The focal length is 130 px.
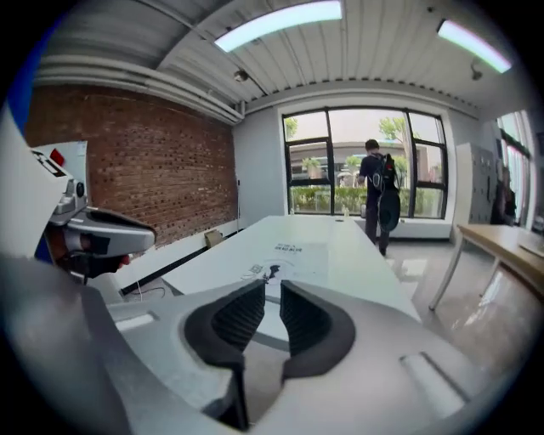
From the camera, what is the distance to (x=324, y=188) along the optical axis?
8.181 ft

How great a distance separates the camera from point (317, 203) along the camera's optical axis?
8.647 feet

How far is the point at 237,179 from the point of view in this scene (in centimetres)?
290.5

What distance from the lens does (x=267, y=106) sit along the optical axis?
2.179 m

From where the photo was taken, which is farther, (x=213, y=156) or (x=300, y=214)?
(x=300, y=214)

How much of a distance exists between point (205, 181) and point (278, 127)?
180.5 centimetres

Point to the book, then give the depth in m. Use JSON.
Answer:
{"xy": [285, 254], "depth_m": 0.412}

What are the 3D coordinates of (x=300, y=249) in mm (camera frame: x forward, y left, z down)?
(438, -97, 113)

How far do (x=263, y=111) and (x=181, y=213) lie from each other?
261.4 cm

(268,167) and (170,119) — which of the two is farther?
(268,167)

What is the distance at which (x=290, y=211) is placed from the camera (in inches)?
112.54

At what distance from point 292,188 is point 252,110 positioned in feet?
6.447

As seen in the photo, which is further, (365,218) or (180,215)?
(365,218)

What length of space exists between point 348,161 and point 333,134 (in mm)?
608

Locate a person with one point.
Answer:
(377,191)

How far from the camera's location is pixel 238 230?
9.986 ft

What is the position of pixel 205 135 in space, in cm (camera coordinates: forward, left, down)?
(198.5, 126.6, -153.3)

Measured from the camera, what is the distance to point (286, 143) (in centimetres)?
253.7

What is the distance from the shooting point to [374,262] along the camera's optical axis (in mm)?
305
